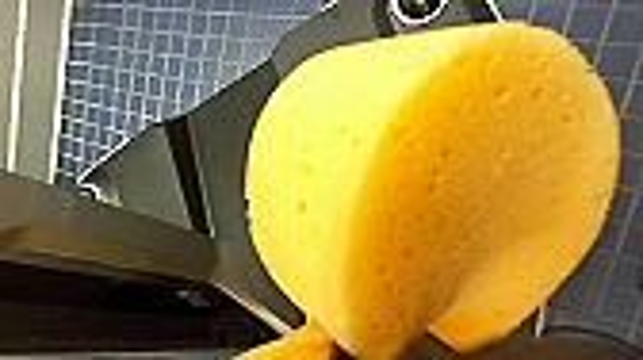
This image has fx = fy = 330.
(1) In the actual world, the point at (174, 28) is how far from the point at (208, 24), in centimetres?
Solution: roughly 10.2 cm
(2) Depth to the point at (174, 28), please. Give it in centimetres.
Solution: roughly 79.8 cm
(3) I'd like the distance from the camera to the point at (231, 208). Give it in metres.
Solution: roughly 0.461 m
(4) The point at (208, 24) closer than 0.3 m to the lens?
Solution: no
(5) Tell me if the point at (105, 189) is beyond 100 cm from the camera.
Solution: no
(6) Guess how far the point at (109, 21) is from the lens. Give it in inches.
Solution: roughly 34.3 in
